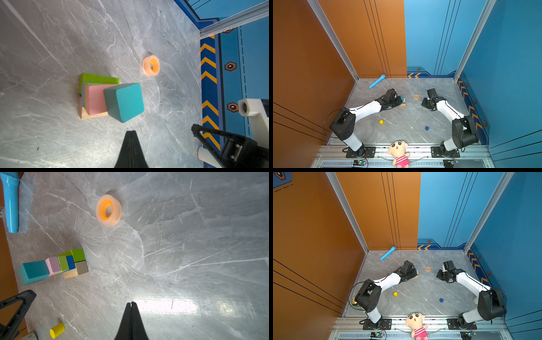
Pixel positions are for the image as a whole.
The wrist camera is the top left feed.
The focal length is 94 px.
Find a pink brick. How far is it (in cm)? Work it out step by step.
Position in the image: (94, 100)
Endpoints: (101, 85), (102, 112)
Apparent size = √((102 − 101)² + (112 − 85)²) = 27 px
Physical size ≈ 2.9 cm
Depth = focal length × physical size / apparent size = 94 × 2.9 / 27 = 10.1 cm
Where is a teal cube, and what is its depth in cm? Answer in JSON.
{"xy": [125, 101], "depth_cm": 8.8}
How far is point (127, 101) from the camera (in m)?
0.09
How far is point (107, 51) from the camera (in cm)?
19.3
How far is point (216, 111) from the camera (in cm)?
52.4
